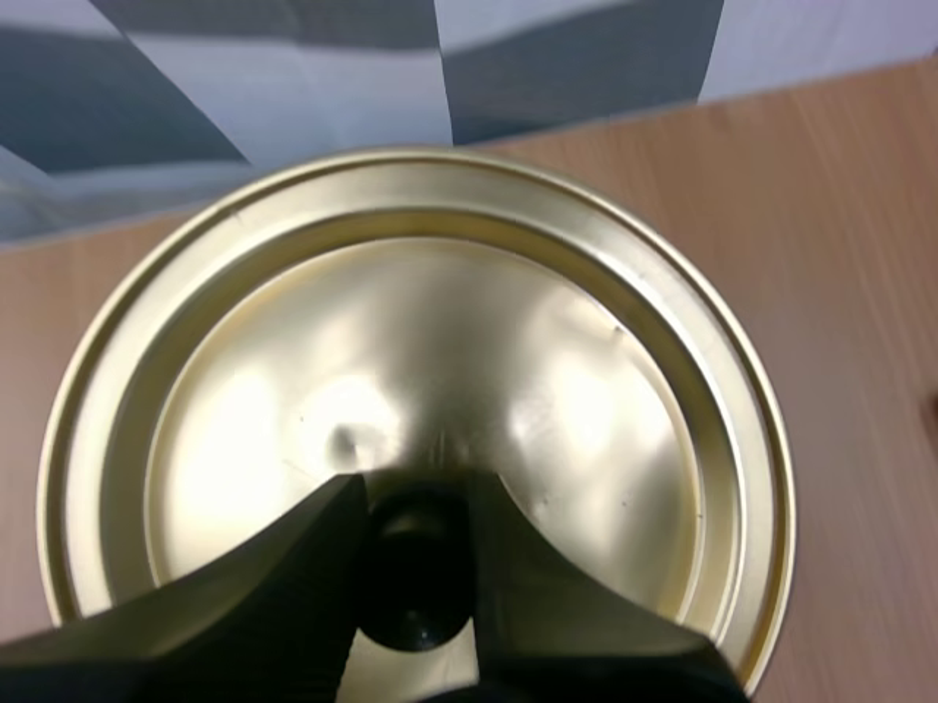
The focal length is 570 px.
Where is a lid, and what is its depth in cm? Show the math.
Pixel: (399, 315)
Edge pixels: (71, 366), (784, 439)
Size in the image = √((784 - 71)² + (439 - 366)²) = 717 px
Physical size ≈ 16.5 cm
Depth = focal length × physical size / size in the image = 570 × 16.5 / 717 = 13.1 cm
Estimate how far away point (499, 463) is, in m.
0.142
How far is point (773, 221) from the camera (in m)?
0.346
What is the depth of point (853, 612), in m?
0.307
